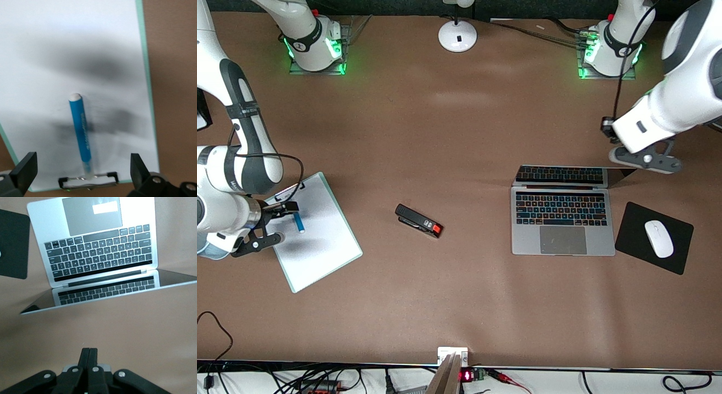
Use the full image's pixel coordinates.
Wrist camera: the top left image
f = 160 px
Need depth of the spot at pixel x=23, y=26 from the camera. Round it.
Answer:
0.18m
How far into the scene is the marker at x=80, y=131, counting from the camera? Round it.
Answer:
0.21m
So how far away from us is the spot at pixel x=77, y=14 in this picture? Round it.
Answer:
0.17m
Which is nearest the camera out of the spot at pixel x=23, y=117 and the spot at pixel x=39, y=189?
Answer:
the spot at pixel x=23, y=117
How far into the scene is the spot at pixel x=113, y=158, counting from the camera? Round it.
Answer:
0.24m
Need the farther of the spot at pixel x=19, y=186 and the spot at pixel x=148, y=131 from the camera.
Answer:
the spot at pixel x=148, y=131
